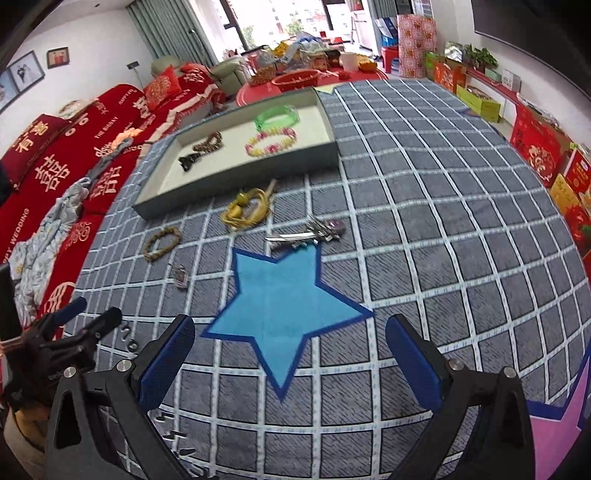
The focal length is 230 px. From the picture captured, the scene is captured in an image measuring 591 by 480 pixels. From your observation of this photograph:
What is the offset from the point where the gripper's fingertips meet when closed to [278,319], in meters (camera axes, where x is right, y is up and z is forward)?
(-0.009, -0.013, 0.035)

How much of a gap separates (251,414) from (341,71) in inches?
46.17

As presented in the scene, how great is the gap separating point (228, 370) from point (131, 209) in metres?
0.35

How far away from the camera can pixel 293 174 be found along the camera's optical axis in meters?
0.24

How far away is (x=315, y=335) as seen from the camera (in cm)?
15.1

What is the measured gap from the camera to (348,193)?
0.21m

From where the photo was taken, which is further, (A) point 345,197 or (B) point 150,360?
(A) point 345,197

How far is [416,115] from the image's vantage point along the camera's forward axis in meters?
0.26

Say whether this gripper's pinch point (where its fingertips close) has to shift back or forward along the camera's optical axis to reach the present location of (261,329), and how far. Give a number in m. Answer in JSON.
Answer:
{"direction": "forward", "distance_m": 0.035}

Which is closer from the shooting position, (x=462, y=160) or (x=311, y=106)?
(x=462, y=160)

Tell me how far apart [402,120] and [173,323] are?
357 mm

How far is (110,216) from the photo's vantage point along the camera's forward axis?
0.36 m

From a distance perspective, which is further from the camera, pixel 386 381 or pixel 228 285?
pixel 228 285

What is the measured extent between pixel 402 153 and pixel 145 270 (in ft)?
1.10

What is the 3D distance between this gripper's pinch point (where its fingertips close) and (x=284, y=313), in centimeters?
3.8

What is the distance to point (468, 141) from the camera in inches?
8.22

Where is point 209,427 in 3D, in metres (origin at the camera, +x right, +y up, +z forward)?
(-0.062, -0.134, 0.128)

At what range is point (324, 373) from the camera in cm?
13.5

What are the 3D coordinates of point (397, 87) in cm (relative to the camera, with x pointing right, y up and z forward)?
(21.8, 33.4, 33.1)

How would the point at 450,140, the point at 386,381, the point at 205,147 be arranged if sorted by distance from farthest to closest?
the point at 205,147
the point at 450,140
the point at 386,381

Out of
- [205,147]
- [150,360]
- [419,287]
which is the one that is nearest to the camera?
[150,360]

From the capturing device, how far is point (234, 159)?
0.973 ft

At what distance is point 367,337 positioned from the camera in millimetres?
140

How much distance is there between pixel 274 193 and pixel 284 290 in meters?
0.11

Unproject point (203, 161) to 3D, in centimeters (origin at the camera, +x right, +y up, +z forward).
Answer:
(-13.7, 14.5, 32.4)

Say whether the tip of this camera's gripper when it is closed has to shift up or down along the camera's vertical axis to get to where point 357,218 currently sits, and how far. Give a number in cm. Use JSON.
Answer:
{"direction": "up", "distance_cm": 6.6}

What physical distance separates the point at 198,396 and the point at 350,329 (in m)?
0.13
